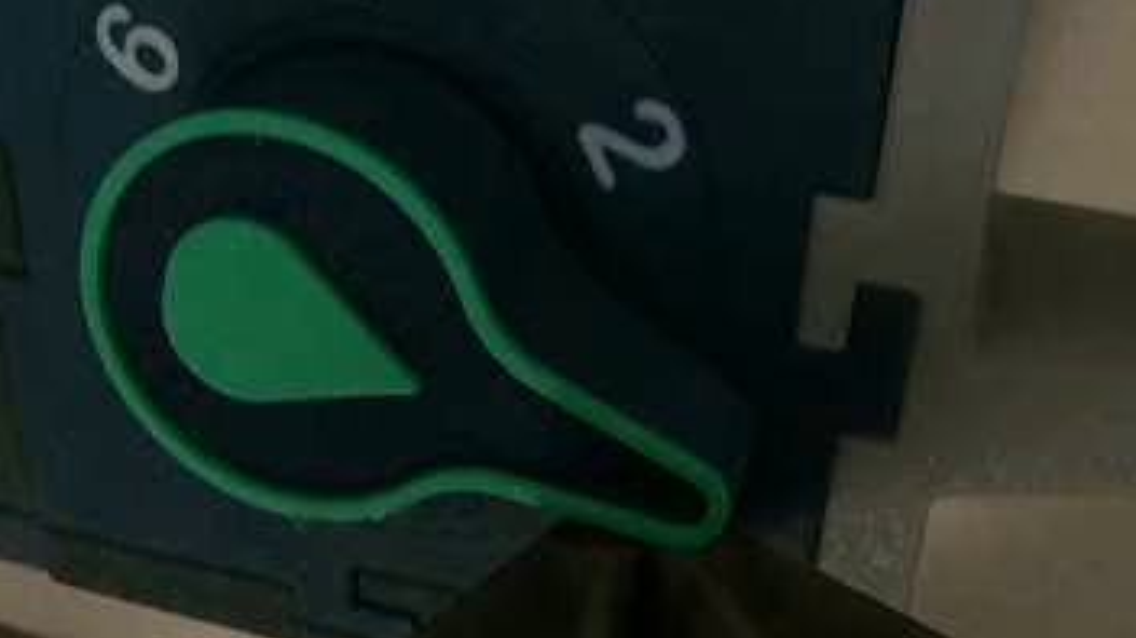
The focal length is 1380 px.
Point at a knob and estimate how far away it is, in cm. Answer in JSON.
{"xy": [296, 319], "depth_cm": 12.5}
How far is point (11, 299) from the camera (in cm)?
16.4
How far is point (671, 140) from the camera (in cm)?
12.9
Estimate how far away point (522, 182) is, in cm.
13.1
